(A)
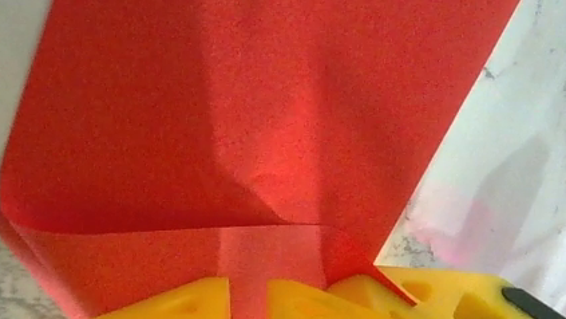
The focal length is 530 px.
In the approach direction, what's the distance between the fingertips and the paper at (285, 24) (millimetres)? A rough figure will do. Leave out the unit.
10

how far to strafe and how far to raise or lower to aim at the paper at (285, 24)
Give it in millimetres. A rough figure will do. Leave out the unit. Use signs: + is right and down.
[5, -49]

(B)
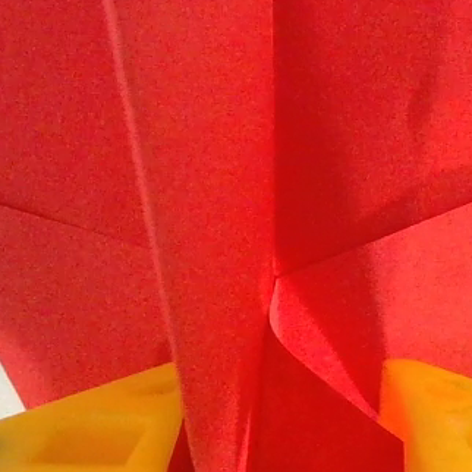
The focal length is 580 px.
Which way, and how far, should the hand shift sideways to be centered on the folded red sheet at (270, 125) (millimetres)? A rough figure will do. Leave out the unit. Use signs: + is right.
-5

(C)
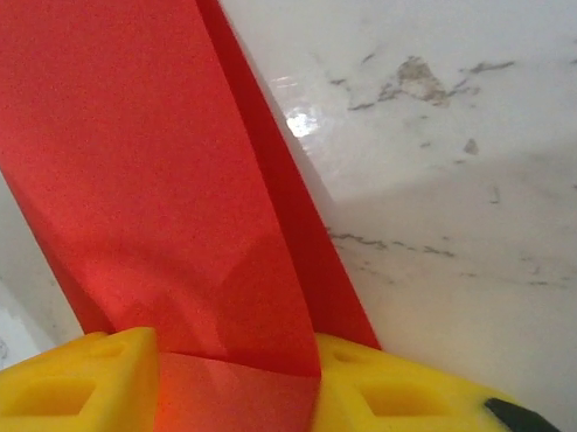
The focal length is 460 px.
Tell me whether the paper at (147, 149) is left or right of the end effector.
left

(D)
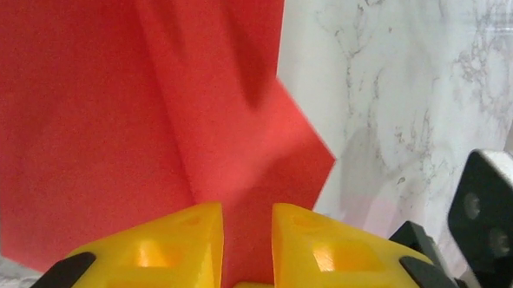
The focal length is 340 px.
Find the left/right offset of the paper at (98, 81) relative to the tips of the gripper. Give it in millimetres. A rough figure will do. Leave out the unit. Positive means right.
-43

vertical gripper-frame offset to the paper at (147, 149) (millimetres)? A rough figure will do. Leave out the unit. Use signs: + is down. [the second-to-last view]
-35

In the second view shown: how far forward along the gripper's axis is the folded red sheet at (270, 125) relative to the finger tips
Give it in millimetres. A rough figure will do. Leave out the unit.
13

